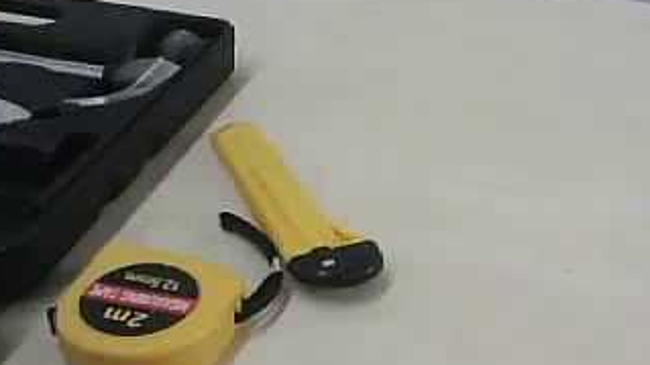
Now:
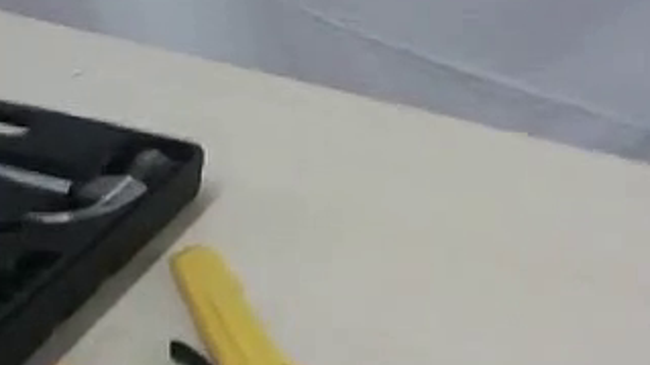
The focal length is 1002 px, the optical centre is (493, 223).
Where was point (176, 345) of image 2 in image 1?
[225, 216]
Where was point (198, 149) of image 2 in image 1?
[227, 26]
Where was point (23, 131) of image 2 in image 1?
[51, 21]
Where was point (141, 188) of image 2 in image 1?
[174, 68]
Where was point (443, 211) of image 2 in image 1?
[480, 70]
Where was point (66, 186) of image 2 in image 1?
[99, 71]
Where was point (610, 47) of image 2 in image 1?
out of view
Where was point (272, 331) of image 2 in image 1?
[317, 197]
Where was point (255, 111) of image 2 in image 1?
out of view
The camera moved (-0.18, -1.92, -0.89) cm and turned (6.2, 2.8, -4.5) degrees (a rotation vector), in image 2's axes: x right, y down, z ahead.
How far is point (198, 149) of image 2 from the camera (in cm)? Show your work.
Match in image 1: (227, 26)
Lens distortion: small
Without the rotation = (227, 26) rotated by (-6.2, -2.8, 4.5) degrees = (191, 113)
Shift in y = 113 − 149 = -36 px
Pixels from centre = 113 − 223 = -110 px
Depth = (focal length × move down − pixels from centre × move ahead) ÷ shift = (1002 × (-1.92) − (-110) × (-0.89)) ÷ (-36) = (-1923.84 − 97.9) ÷ (-36) = -2021.74 ÷ (-36) = 56.2 cm
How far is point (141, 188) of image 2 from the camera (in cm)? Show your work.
Match in image 1: (174, 68)
Lens distortion: small
Without the rotation = (174, 68) rotated by (-6.2, -2.8, 4.5) degrees = (133, 149)
Shift in y = 149 − 188 = -39 px
Pixels from centre = 149 − 223 = -74 px
Depth = (focal length × move down − pixels from centre × move ahead) ÷ shift = (1002 × (-1.92) − (-74) × (-0.89)) ÷ (-39) = (-1923.84 − 65.86) ÷ (-39) = -1989.7 ÷ (-39) = 51.0 cm
